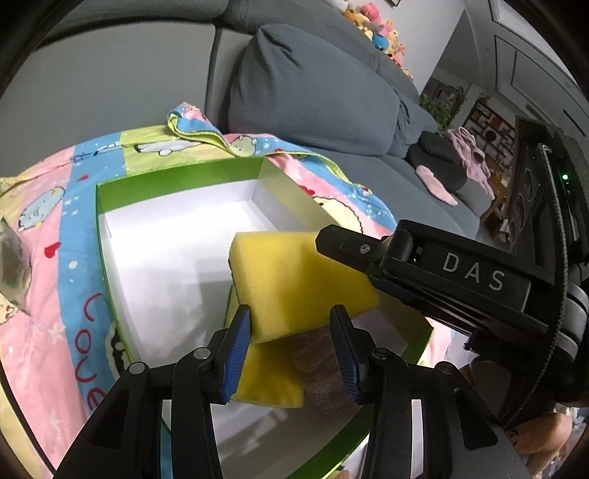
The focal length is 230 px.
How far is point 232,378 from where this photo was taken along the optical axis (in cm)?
7.4

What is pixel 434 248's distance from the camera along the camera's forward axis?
62 mm

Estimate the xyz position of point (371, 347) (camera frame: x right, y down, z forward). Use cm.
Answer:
(3.1, 3.7, 7.9)

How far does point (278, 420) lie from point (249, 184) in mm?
268

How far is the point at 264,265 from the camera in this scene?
12.7 cm

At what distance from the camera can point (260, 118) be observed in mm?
460

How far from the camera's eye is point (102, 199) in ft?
0.508

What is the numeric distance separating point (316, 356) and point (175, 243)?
183mm

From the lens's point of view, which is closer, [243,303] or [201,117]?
[243,303]

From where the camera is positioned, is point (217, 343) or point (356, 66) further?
point (356, 66)

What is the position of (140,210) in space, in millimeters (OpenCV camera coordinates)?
(-160, -43, 199)

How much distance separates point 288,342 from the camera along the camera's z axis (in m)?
0.145

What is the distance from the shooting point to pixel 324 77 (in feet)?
1.451

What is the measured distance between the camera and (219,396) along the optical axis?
61 millimetres

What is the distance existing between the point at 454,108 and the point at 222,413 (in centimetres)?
469.9

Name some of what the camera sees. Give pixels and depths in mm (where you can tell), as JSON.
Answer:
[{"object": "grey sofa", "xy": [313, 91], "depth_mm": 451}, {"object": "crumpled clear wrapper", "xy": [12, 265]}, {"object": "open box", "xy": [176, 221], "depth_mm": 239}, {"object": "cartoon-print cloth", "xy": [55, 221]}, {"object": "sponge", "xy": [298, 280], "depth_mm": 131}]

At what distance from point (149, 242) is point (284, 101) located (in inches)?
16.93
